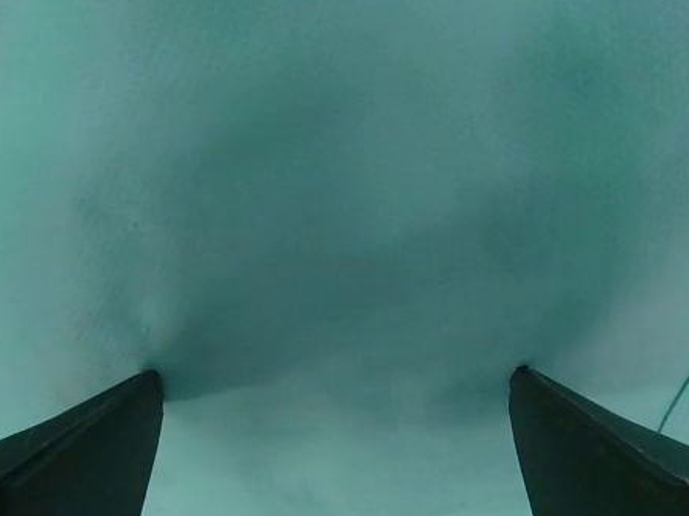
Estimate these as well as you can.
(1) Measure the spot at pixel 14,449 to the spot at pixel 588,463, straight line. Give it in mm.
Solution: It's about 93 mm.
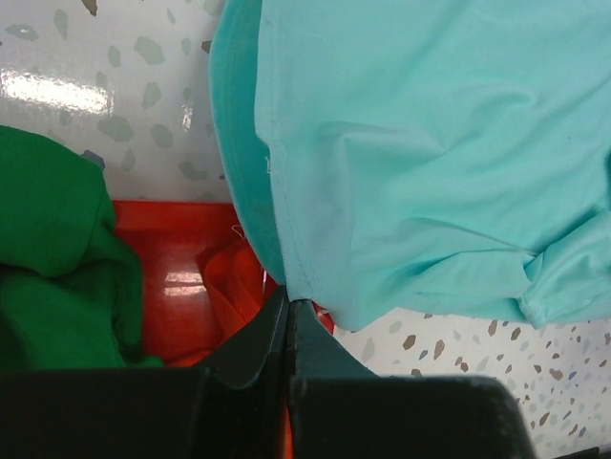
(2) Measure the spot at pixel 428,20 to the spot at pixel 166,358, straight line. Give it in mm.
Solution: It's about 314 mm.
